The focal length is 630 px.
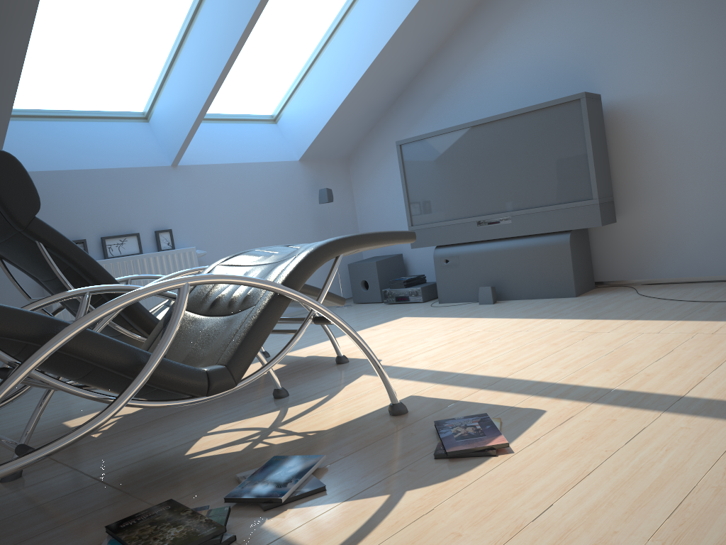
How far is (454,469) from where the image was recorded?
1826 mm

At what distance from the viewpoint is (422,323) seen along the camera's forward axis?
4520 mm

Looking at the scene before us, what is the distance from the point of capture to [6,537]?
1829mm

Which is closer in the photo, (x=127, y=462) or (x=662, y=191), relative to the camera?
(x=127, y=462)

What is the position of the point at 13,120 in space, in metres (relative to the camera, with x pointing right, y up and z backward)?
(-2.62, 1.14, -4.71)

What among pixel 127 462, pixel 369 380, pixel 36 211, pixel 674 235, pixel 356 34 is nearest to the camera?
pixel 127 462

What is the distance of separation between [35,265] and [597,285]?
3977 mm

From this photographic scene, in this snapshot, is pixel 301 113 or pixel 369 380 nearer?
pixel 369 380

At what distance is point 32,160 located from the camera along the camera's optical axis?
15.1 feet

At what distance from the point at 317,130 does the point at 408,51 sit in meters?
1.13

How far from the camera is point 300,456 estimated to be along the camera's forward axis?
6.71 ft

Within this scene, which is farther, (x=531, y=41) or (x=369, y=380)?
(x=531, y=41)

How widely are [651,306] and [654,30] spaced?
2.01 meters

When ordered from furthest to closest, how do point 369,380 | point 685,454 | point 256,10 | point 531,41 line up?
point 531,41 → point 256,10 → point 369,380 → point 685,454

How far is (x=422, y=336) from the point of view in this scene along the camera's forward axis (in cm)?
402

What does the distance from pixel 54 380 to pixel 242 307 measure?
72 centimetres

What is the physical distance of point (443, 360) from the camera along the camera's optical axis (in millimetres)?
3231

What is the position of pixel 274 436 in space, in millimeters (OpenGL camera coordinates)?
(-339, -625, -2395)

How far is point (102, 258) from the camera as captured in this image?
4.86 meters

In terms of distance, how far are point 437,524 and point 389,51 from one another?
4.58 m

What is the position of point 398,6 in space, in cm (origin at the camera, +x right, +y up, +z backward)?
(29, 215, -508)

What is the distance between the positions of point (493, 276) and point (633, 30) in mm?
2045

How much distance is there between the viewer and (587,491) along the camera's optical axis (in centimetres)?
156
